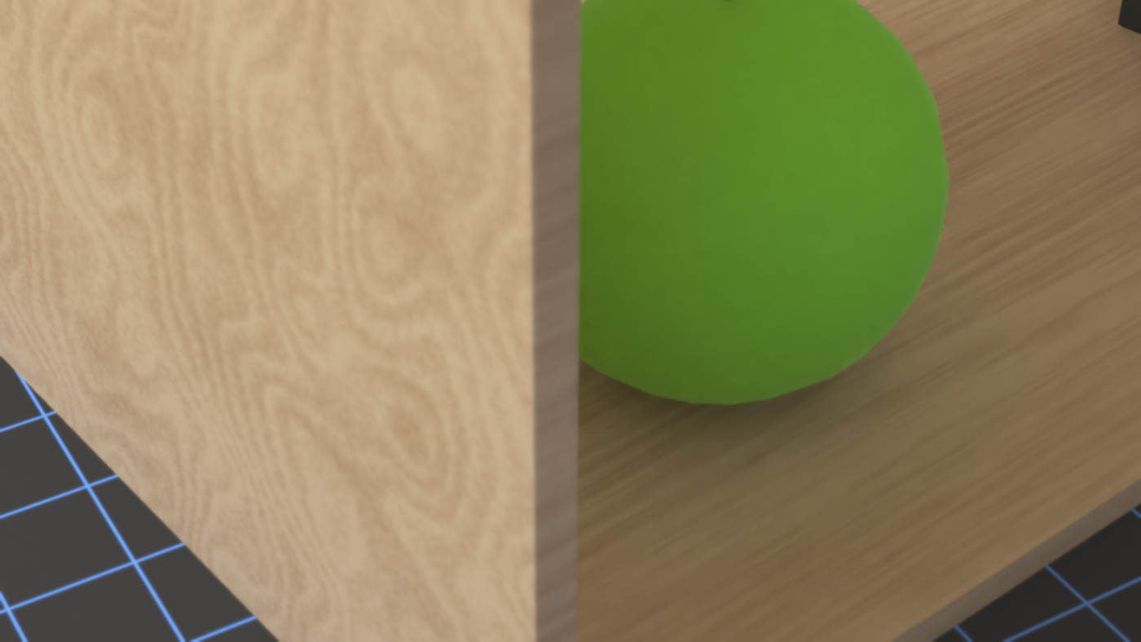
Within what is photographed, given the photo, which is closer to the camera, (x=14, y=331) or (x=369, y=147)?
(x=369, y=147)

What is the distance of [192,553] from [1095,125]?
0.210m

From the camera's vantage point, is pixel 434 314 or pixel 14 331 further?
pixel 14 331

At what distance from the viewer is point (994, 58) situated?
1.568 ft

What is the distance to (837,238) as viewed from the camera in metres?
0.343

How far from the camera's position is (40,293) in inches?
14.74

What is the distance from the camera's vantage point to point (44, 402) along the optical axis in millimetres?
395

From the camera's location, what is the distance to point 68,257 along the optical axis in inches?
14.02

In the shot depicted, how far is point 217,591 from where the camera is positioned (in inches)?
14.09

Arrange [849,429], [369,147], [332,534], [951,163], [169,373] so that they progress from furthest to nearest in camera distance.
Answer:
[951,163] → [849,429] → [169,373] → [332,534] → [369,147]

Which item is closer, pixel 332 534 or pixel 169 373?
pixel 332 534

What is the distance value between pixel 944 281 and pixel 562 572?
163 mm

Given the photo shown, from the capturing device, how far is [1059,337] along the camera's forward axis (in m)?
0.401

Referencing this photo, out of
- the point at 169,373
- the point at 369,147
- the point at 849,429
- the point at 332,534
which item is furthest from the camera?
the point at 849,429

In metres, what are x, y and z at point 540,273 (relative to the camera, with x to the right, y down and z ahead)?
(-0.003, -0.005, 0.242)

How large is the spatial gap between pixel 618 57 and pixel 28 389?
128 mm

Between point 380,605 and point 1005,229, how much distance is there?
171 mm

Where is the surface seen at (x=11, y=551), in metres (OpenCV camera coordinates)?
(-0.092, 0.038, 0.365)

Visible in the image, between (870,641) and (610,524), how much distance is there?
0.048 m

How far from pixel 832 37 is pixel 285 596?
12.3 centimetres

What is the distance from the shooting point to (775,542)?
1.174 feet

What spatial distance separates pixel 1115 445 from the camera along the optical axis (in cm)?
37.7

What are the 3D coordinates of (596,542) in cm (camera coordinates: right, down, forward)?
(0.4, 3.6, 35.8)
